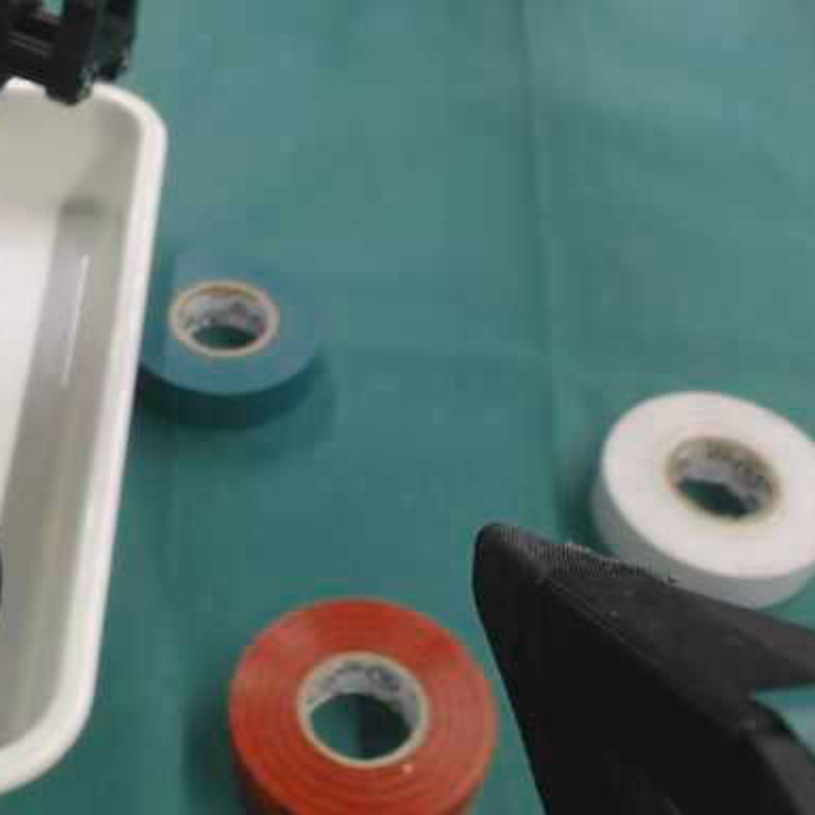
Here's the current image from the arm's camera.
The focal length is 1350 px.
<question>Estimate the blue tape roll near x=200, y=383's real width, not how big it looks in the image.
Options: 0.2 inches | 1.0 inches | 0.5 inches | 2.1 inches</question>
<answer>2.1 inches</answer>
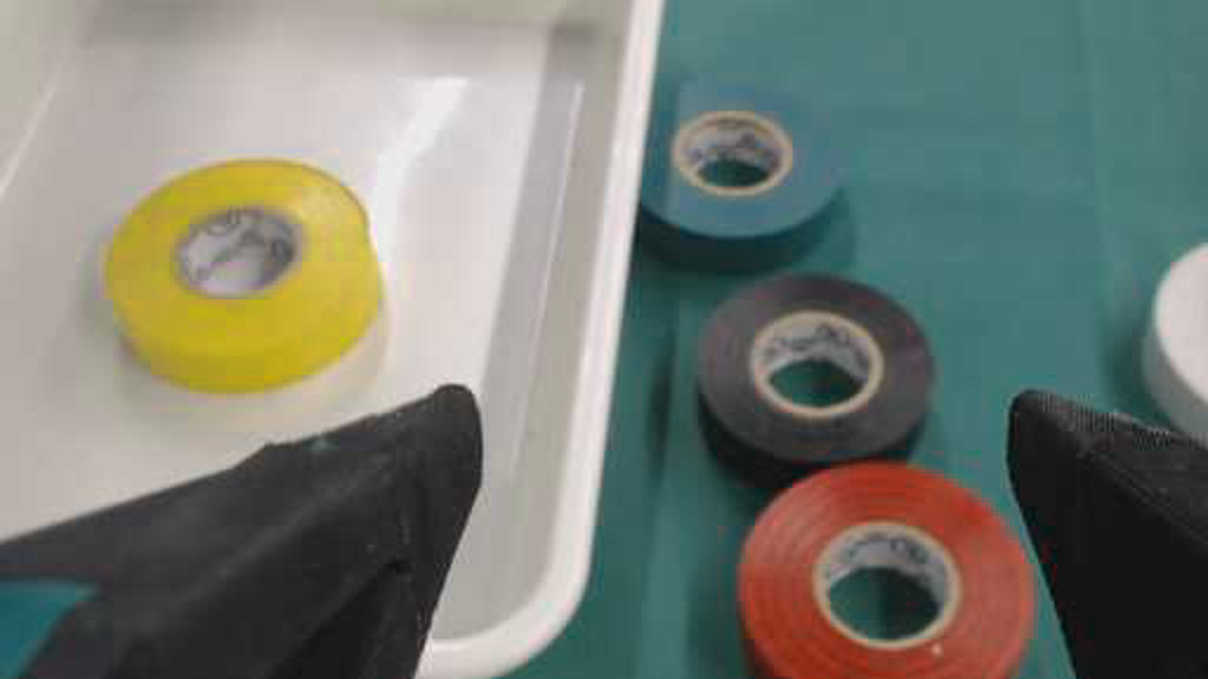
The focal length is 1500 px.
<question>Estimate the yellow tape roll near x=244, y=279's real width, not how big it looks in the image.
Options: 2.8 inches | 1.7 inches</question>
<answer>2.8 inches</answer>
